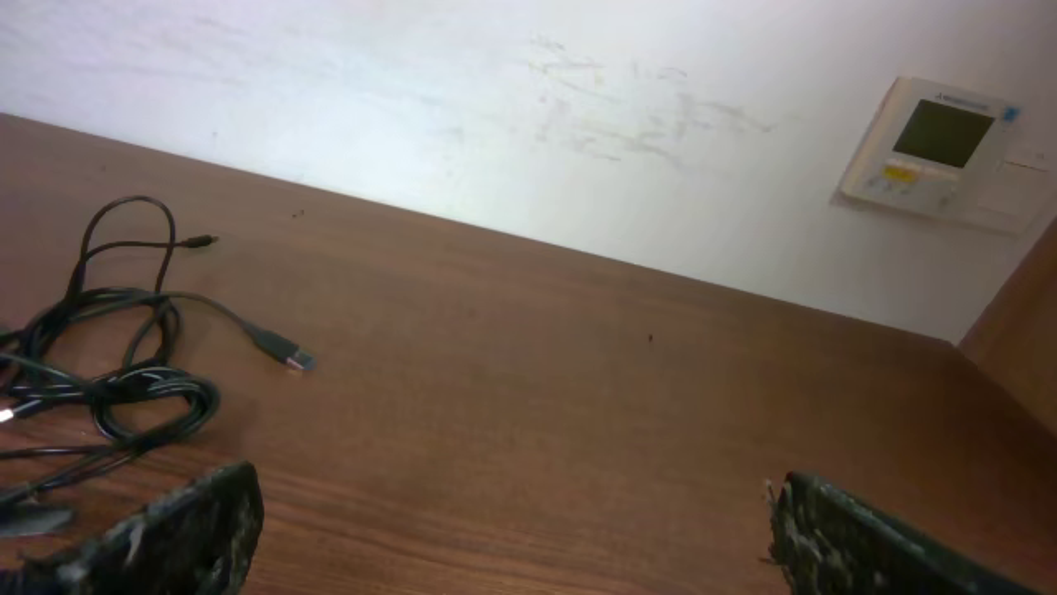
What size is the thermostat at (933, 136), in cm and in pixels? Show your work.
Real span ≈ 12.5 cm
Endpoints: (914, 210), (946, 87)
Span in the image = sqrt((946 - 914)^2 + (210 - 87)^2) = 127 px
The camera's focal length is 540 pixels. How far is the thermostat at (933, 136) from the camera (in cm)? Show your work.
Distance = focal length * real span / span in the image = 540 * 12.5 / 127 = 53.1 cm
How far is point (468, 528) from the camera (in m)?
0.281
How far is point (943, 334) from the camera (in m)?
0.663
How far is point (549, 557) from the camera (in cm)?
27.7
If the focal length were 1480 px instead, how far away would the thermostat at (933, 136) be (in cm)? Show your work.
Distance = focal length * real span / span in the image = 1480 * 12.5 / 127 = 145.7 cm
